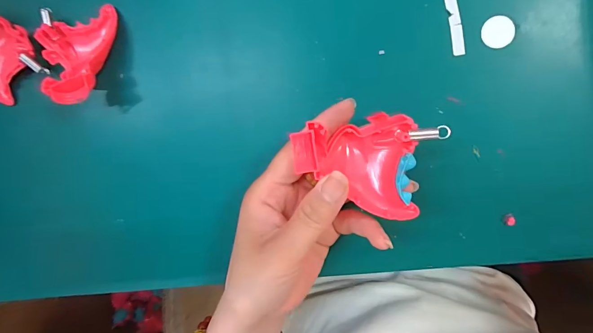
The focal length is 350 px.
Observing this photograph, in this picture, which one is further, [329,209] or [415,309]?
[415,309]

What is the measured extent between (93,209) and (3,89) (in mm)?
307

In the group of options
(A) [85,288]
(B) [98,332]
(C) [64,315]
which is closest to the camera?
(A) [85,288]

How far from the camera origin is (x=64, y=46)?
0.848 feet

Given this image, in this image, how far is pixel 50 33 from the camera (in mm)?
248

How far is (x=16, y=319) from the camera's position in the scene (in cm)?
65.5

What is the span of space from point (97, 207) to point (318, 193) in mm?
479

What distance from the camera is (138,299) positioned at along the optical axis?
98.1 cm

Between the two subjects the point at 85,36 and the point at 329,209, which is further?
the point at 85,36

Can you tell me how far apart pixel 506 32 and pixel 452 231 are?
5.37 inches

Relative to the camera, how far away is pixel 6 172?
396mm

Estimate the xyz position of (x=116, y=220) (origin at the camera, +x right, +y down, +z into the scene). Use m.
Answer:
(-0.301, 0.090, 0.580)

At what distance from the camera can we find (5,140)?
38.6 centimetres

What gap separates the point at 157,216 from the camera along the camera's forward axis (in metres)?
0.65

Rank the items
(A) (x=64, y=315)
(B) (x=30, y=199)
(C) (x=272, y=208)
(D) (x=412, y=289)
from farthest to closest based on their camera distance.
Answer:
1. (A) (x=64, y=315)
2. (B) (x=30, y=199)
3. (D) (x=412, y=289)
4. (C) (x=272, y=208)

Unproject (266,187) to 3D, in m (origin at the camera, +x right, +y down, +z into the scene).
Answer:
(-0.018, 0.013, 0.211)

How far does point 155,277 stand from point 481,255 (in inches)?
23.41

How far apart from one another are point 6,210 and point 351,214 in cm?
41.2

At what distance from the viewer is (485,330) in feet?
0.91

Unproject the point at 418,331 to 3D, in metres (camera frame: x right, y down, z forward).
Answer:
(0.096, 0.130, 0.273)

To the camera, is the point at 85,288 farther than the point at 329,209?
Yes

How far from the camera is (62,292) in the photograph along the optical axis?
0.50 metres

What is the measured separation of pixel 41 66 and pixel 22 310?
63.2cm
